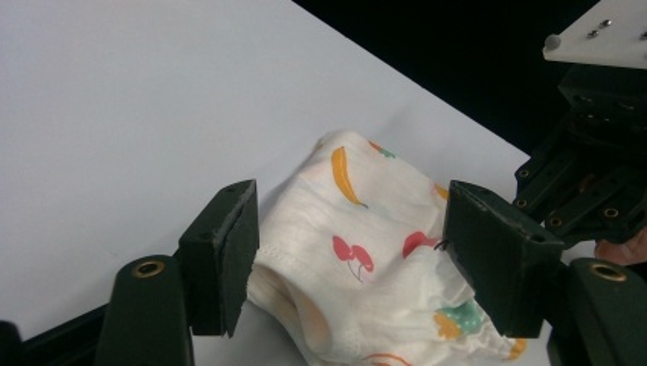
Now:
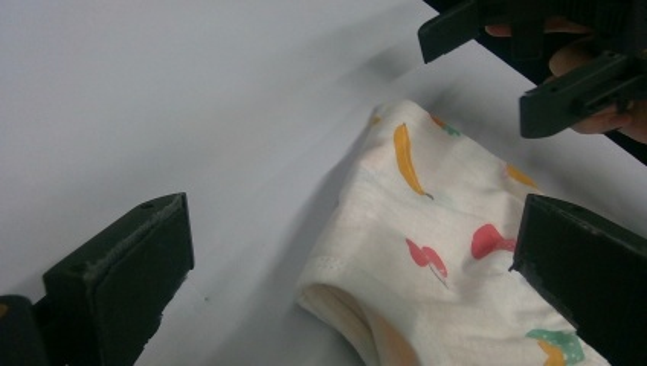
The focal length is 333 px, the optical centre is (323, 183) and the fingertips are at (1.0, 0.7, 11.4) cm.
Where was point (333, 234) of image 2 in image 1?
[267, 228]
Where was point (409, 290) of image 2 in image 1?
[332, 275]
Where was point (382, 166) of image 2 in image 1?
[319, 179]
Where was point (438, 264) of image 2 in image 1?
[366, 260]
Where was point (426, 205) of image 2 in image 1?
[361, 212]
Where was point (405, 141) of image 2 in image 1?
[342, 160]
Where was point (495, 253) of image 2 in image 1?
[419, 249]
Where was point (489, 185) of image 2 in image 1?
[421, 200]
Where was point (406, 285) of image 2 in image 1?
[332, 274]
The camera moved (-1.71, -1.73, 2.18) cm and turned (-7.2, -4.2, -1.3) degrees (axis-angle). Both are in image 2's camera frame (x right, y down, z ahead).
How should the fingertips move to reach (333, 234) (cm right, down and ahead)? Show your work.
Match in image 1: (267, 228)
Lens distortion: small
Corrected for the turn = (267, 228) rotated by (7.2, 4.2, 1.3) degrees = (292, 185)
Shift in y = 185 - 234 = -49 px
Pixels from centre = 185 - 183 = 2 px
Depth = (focal length × move down - pixels from centre × move ahead) / shift = (333 × (-1.73) - 2 × 2.18) / (-49) = (-576.09 - 4.36) / (-49) = -580.45 / (-49) = 11.8 cm
Right of the camera = (x - centre x) × depth / focal length = (333 - 323) × 11.8 / 333 = 0.4 cm
Down from the camera = (y - centre y) × depth / focal length = (234 - 183) × 11.8 / 333 = 1.8 cm
From the fingertips = (right, down, depth) - fingertips = (0.4, 1.8, 11.8) - (1.0, 0.7, 11.4) = (-0.6, 1.1, 0.4) cm
Is that point where the fingertips would close? maybe
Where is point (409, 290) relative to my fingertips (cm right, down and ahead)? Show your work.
Match in image 1: (332, 275)
Lens distortion: small
Corrected for the turn = (332, 275) rotated by (7.2, 4.2, 1.3) degrees = (354, 232)
Shift in y = 232 - 290 = -58 px
Pixels from centre = 232 - 183 = 49 px
Depth = (focal length × move down - pixels from centre × move ahead) / shift = (333 × (-1.73) - 49 × 2.18) / (-58) = (-576.09 - 106.82) / (-58) = -682.91 / (-58) = 11.8 cm
Right of the camera = (x - centre x) × depth / focal length = (409 - 323) × 11.8 / 333 = 3.0 cm
Down from the camera = (y - centre y) × depth / focal length = (290 - 183) × 11.8 / 333 = 3.8 cm
From the fingertips = (right, down, depth) - fingertips = (3.0, 3.8, 11.8) - (1.0, 0.7, 11.4) = (2.0, 3.1, 0.4) cm
Is that point where the fingertips would close? no
